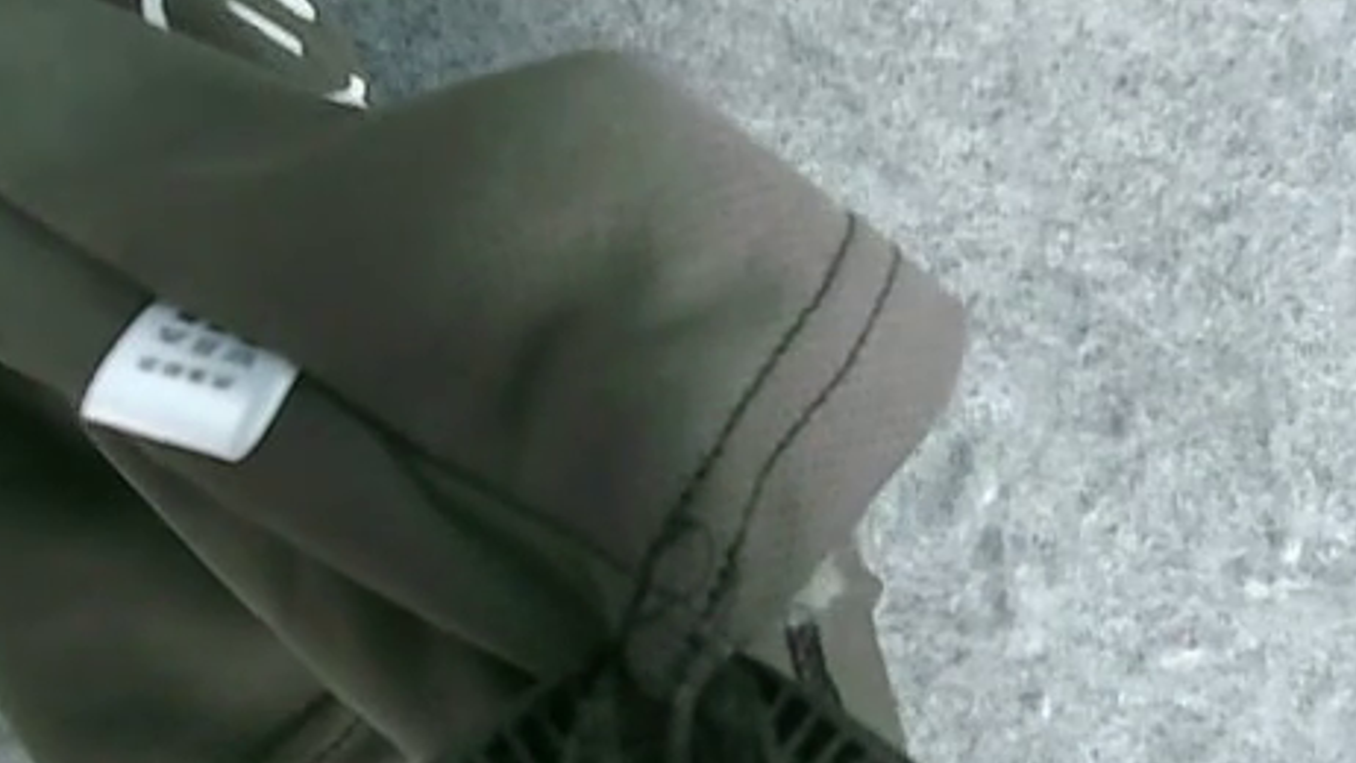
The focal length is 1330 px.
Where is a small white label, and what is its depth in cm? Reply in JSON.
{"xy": [183, 382], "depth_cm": 13.8}
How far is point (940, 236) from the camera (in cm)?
24.4
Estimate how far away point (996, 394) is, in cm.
24.0
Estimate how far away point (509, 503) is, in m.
0.14
